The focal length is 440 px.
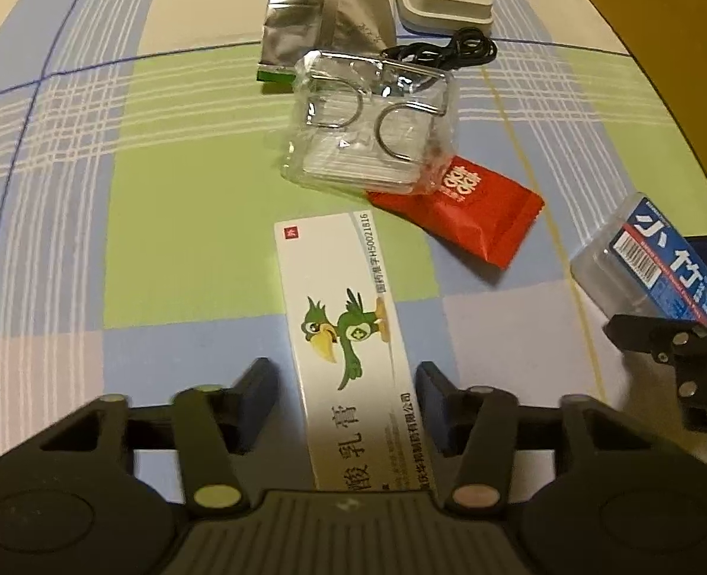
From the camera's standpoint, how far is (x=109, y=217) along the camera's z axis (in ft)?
0.612

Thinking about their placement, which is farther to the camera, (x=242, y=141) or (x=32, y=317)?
(x=242, y=141)

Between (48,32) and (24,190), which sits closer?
(24,190)

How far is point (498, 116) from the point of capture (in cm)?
23.1

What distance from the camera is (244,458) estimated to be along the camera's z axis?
0.523ft

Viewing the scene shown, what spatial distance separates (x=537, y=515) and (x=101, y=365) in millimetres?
171

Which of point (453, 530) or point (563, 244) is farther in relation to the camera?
point (563, 244)

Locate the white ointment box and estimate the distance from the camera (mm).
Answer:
(350,336), 153 mm

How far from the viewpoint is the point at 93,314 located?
17.0 centimetres

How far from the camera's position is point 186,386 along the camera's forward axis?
0.165m

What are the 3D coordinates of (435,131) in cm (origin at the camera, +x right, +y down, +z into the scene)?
(3.8, -7.1, 19.3)

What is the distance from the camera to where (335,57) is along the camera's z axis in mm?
198

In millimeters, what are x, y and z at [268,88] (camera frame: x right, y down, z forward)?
(-46, -108, 221)

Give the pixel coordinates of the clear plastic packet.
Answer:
(371, 123)

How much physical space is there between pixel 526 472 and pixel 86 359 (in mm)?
190

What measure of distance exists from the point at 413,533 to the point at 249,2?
1.003ft

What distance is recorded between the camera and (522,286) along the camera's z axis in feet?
0.639

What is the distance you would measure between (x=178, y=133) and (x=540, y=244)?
7.54 inches

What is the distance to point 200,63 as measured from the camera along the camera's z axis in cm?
22.5
